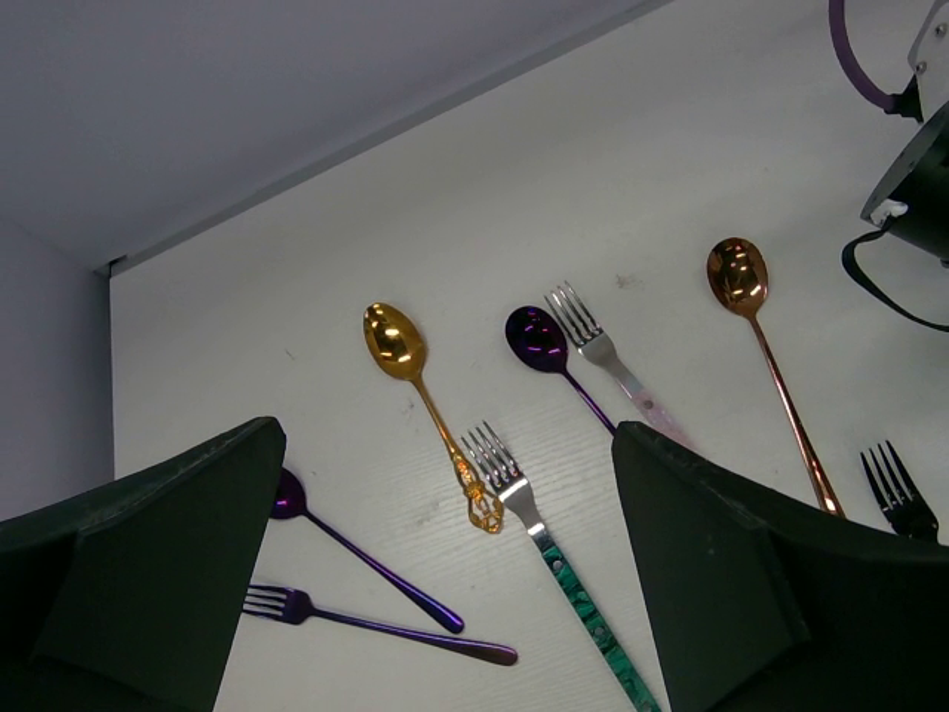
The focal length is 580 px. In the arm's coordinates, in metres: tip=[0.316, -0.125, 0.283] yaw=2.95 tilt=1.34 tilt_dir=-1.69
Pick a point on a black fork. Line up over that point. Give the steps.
Black fork: at (908, 512)
Going straight down, the gripper lands at: (572, 560)
Gap right in the image: about 0.197 m
Gap up in the image: about 0.020 m
Image right, in the arm's axes = (cos(yaw), sin(yaw)) = (cos(2.95), sin(2.95)) = (-0.982, 0.190)
Image up, in the arm's axes = (-sin(yaw), cos(yaw)) = (-0.190, -0.982)
Move = gap right * image right + gap up * image up = 0.197 * (-0.982, 0.190) + 0.020 * (-0.190, -0.982) = (-0.197, 0.018) m
Target = tip + move = (0.316, -0.125) + (-0.197, 0.018) = (0.119, -0.107) m
Length of the move = sqrt((-0.197)^2 + 0.018^2) = 0.198 m
Lined up already (within 0.02 m)? 0.198 >= 0.02, so no
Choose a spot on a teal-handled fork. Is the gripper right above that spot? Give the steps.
Teal-handled fork: at (493, 456)
Going straight down, the gripper lands at: (572, 560)
Gap right in the image: about -0.053 m
Gap up in the image: about 0.073 m
Image right, in the arm's axes = (cos(yaw), sin(yaw)) = (cos(2.95), sin(2.95)) = (-0.982, 0.190)
Image up, in the arm's axes = (-sin(yaw), cos(yaw)) = (-0.190, -0.982)
Move = gap right * image right + gap up * image up = -0.053 * (-0.982, 0.190) + 0.073 * (-0.190, -0.982) = (0.038, -0.082) m
Target = tip + move = (0.316, -0.125) + (0.038, -0.082) = (0.354, -0.207) m
Length of the move = sqrt(0.038^2 + (-0.082)^2) = 0.090 m
Lined up (within 0.02 m)? 0.090 >= 0.02, so no
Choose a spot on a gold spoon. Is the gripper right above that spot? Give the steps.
Gold spoon: at (393, 340)
Going straight down, the gripper lands at: (572, 560)
Gap right in the image: about -0.126 m
Gap up in the image: about 0.165 m
Image right, in the arm's axes = (cos(yaw), sin(yaw)) = (cos(2.95), sin(2.95)) = (-0.982, 0.190)
Image up, in the arm's axes = (-sin(yaw), cos(yaw)) = (-0.190, -0.982)
Move = gap right * image right + gap up * image up = -0.126 * (-0.982, 0.190) + 0.165 * (-0.190, -0.982) = (0.092, -0.186) m
Target = tip + move = (0.316, -0.125) + (0.092, -0.186) = (0.408, -0.311) m
Length of the move = sqrt(0.092^2 + (-0.186)^2) = 0.208 m
Lined up (within 0.02 m)? 0.208 >= 0.02, so no
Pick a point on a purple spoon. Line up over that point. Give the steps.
Purple spoon: at (291, 496)
Going straight down, the gripper lands at: (572, 560)
Gap right in the image: about -0.210 m
Gap up in the image: about 0.050 m
Image right, in the arm's axes = (cos(yaw), sin(yaw)) = (cos(2.95), sin(2.95)) = (-0.982, 0.190)
Image up, in the arm's axes = (-sin(yaw), cos(yaw)) = (-0.190, -0.982)
Move = gap right * image right + gap up * image up = -0.210 * (-0.982, 0.190) + 0.050 * (-0.190, -0.982) = (0.197, -0.089) m
Target = tip + move = (0.316, -0.125) + (0.197, -0.089) = (0.513, -0.214) m
Length of the move = sqrt(0.197^2 + (-0.089)^2) = 0.216 m
Lined up already (within 0.02 m)? 0.216 >= 0.02, so no
